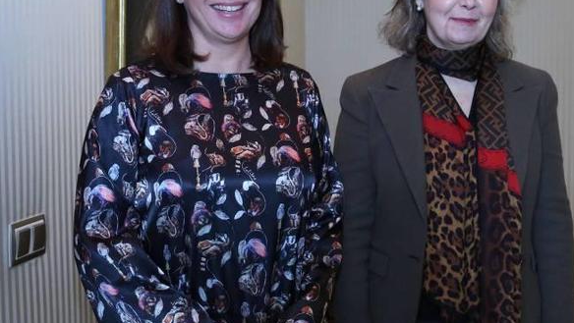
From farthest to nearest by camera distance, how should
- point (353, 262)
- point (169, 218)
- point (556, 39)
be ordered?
point (556, 39) → point (353, 262) → point (169, 218)

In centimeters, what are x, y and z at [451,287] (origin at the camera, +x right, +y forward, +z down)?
(34, 192, 26)

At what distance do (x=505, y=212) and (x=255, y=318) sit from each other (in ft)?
1.86

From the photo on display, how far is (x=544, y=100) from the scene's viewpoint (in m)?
2.03

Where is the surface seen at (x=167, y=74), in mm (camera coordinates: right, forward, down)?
(-219, 1750, -161)

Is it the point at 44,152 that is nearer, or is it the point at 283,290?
the point at 283,290

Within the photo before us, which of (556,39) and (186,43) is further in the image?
(556,39)

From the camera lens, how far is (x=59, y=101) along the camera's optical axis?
2241 millimetres

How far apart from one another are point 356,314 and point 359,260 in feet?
0.37

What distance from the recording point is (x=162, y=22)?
1796mm

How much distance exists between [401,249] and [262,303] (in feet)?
1.14

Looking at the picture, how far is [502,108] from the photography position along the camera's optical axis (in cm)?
198

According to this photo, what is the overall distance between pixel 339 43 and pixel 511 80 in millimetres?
2789

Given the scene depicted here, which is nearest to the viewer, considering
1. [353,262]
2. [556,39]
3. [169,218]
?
[169,218]

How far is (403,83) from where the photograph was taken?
6.61ft

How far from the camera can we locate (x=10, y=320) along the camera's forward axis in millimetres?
2015

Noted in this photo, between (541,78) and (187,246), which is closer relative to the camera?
(187,246)

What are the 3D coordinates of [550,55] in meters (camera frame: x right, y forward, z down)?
(1.30, 4.58, -0.52)

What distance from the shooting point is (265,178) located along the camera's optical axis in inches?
68.1

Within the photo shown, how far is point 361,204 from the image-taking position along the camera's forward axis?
1.97m

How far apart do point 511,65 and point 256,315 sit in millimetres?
806

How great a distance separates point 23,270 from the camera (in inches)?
81.5

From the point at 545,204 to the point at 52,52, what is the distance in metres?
1.16
